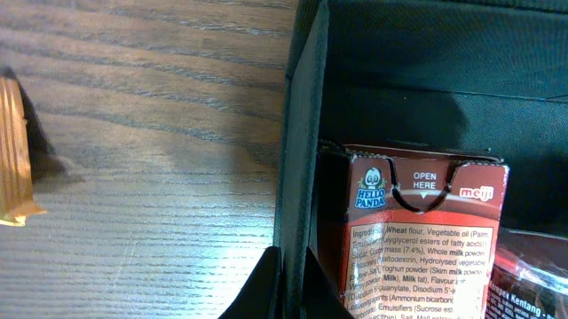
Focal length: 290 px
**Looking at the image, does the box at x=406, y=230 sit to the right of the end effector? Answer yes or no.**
yes

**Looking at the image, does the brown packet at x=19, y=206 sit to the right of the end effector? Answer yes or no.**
no

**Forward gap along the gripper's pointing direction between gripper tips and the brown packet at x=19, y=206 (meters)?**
0.022 meters.

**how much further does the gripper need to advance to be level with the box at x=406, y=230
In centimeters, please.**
0.6 centimeters forward.

